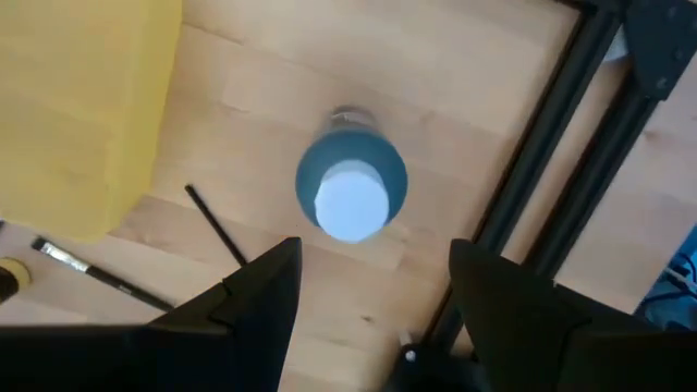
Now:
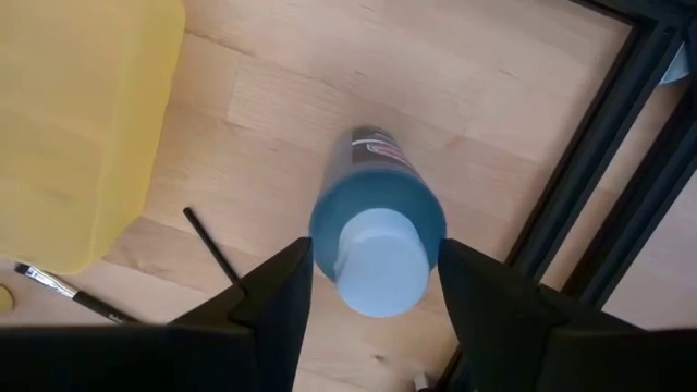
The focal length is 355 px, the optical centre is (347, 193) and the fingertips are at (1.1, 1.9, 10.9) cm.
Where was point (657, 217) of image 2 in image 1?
[605, 184]
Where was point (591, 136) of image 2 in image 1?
[548, 110]
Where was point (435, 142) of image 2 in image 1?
[409, 118]
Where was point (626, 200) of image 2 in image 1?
[580, 168]
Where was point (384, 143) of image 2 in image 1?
[361, 115]
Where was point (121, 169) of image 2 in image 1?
[131, 147]
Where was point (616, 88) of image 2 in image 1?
[567, 67]
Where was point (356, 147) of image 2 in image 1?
[335, 118]
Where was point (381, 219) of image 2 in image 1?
[352, 166]
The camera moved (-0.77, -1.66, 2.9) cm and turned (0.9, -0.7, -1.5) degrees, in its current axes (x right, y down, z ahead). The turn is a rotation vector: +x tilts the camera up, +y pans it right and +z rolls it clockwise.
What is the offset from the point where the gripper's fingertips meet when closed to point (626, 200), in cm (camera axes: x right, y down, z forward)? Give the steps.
Match in image 1: (580, 168)
Lens distortion: small
Corrected for the turn = (580, 168) rotated by (-0.9, 0.7, 1.5) degrees = (587, 180)
Disparity in x = 587 − 626 = -39 px
Pixels from centre = 587 − 347 = 240 px
Depth = (focal length × move right − pixels from centre × move ahead) ÷ disparity = (355 × (-0.77) − 240 × 2.9) ÷ (-39) = (-273.35 − 696) ÷ (-39) = -969.35 ÷ (-39) = 24.9 cm
Right of the camera ≈ 19.9 cm
Down from the camera ≈ 0.5 cm
Offset = (right, down, depth) − fingertips = (19.9, 0.5, 24.9) − (1.1, 1.9, 10.9) = (18.8, -1.4, 14.0) cm
Between the fingers? no
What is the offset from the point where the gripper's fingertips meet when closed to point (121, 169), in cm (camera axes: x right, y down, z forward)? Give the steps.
Match in image 1: (131, 147)
Lens distortion: small
Corrected for the turn = (131, 147) rotated by (-0.9, 0.7, 1.5) degrees = (139, 147)
Disparity in y = 147 − 169 = -22 px
Pixels from centre = 147 − 193 = -46 px
Depth = (focal length × move down − pixels from centre × move ahead) ÷ disparity = (355 × (-1.66) − (-46) × 2.9) ÷ (-22) = (-589.3 − (-133.4)) ÷ (-22) = -455.9 ÷ (-22) = 20.7 cm
Right of the camera = (x − centre x) × depth ÷ focal length = (121 − 347) × 20.7 ÷ 355 = -13.2 cm
Down from the camera = (y − centre y) × depth ÷ focal length = (169 − 193) × 20.7 ÷ 355 = -1.4 cm
Offset = (right, down, depth) − fingertips = (-13.2, -1.4, 20.7) − (1.1, 1.9, 10.9) = (-14.3, -3.3, 9.8) cm
Between the fingers? no
